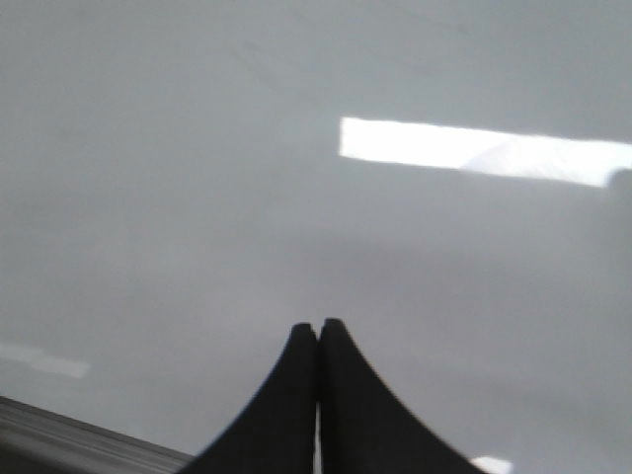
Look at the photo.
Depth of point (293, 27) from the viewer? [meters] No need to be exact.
0.26
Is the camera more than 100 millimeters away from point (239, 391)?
Yes.
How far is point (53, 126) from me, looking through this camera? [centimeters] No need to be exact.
26
